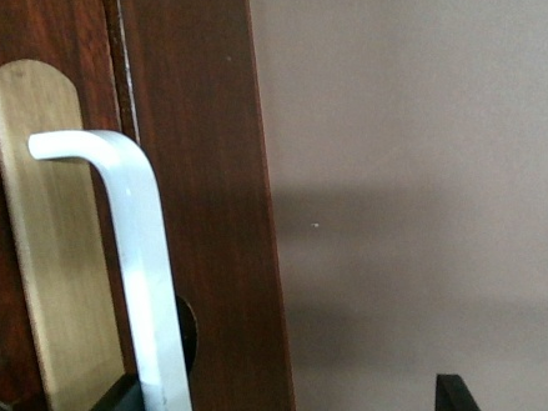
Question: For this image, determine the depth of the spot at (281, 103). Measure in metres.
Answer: about 0.278 metres

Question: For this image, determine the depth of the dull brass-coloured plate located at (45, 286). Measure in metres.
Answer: about 0.143 metres

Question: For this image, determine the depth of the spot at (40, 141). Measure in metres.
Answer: about 0.140 metres

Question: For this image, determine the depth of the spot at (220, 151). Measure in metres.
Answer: about 0.237 metres

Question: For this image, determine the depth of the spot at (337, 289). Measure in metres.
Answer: about 0.281 metres

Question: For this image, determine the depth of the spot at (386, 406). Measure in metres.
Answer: about 0.280 metres

